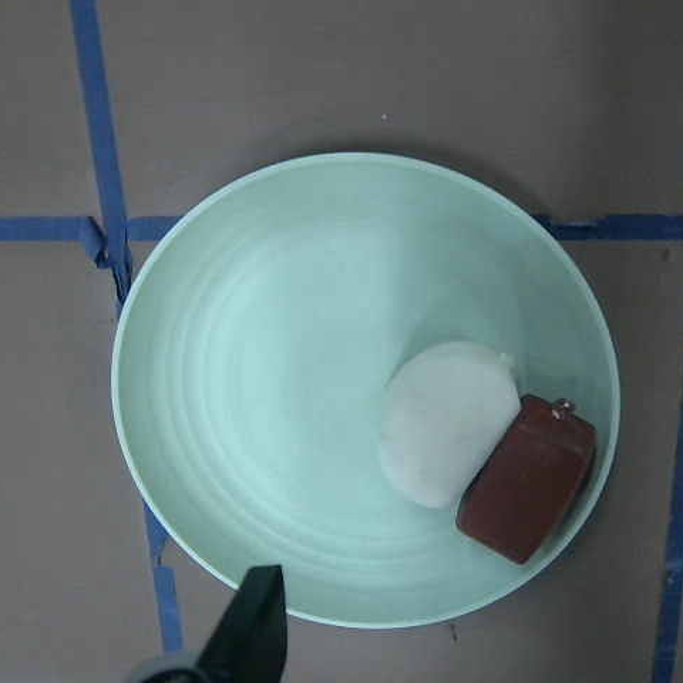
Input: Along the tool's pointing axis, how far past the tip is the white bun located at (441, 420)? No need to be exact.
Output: 0.10 m
